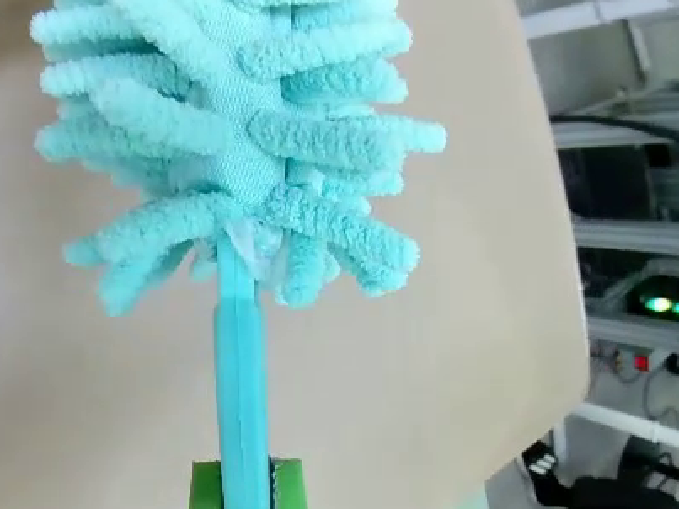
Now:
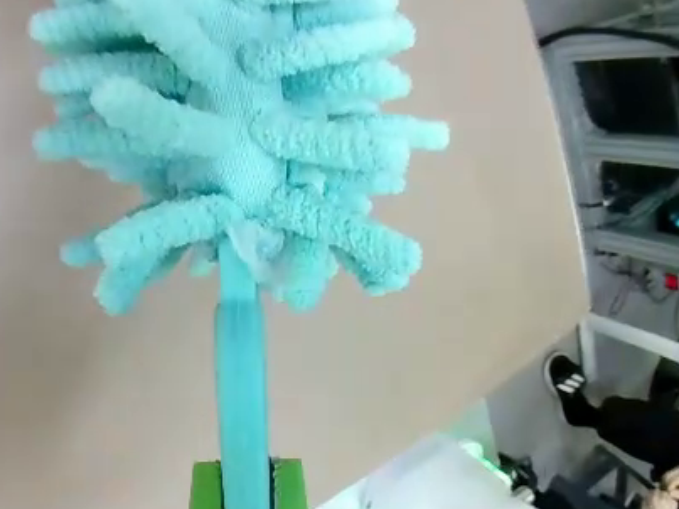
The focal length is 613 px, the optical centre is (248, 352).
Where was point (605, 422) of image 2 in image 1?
[577, 500]
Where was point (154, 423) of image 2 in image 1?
[187, 497]
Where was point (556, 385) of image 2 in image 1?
[528, 466]
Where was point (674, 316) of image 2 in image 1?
[643, 395]
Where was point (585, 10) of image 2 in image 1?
[562, 99]
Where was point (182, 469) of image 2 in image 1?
out of view
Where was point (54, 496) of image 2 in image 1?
out of view
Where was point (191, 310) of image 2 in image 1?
hidden
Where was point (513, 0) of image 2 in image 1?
[529, 95]
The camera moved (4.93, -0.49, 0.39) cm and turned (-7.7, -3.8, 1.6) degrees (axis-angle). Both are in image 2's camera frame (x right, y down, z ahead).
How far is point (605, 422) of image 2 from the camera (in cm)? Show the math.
Same point in image 1: (577, 500)
Lens distortion: too large to triangulate
Depth by eye: about 165.4 cm
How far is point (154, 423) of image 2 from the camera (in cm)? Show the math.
Same point in image 1: (187, 497)
Lens distortion: small
Without the rotation = (187, 497) rotated by (7.7, 3.8, -1.6) degrees = (232, 413)
Shift in x = 232 - 154 = 78 px
Pixels from centre = 232 - 248 = -16 px
Depth = (focal length * move right - pixels from centre * move ahead) / shift = (613 * 4.93 - (-16) * 0.39) / 78 = (3022.09 - (-6.24)) / 78 = 3028.33 / 78 = 38.8 cm
